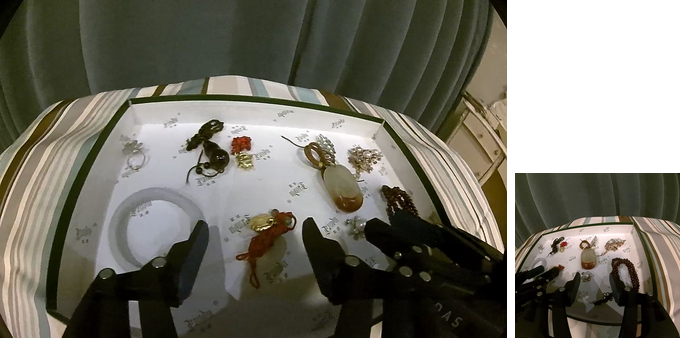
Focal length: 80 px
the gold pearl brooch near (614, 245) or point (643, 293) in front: point (643, 293)
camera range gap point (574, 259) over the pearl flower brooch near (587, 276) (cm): 3.7
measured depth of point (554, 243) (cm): 21.6
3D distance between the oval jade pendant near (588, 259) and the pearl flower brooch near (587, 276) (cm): 3.3
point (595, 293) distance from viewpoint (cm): 11.8
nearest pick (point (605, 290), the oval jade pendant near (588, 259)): point (605, 290)
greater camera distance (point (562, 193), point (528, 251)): point (562, 193)
